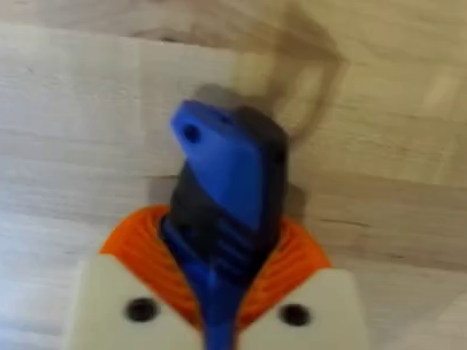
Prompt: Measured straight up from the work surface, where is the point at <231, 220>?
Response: It's 5.7 centimeters up.

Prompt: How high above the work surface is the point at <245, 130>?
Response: It's 4.9 centimeters up.

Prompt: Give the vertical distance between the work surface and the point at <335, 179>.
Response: Its height is 0.0 centimeters.

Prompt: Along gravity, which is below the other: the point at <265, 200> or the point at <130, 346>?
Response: It's the point at <265, 200>.

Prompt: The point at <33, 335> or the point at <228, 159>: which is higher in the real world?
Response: The point at <228, 159> is higher.

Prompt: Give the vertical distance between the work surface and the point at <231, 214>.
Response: Its height is 5.7 centimeters.

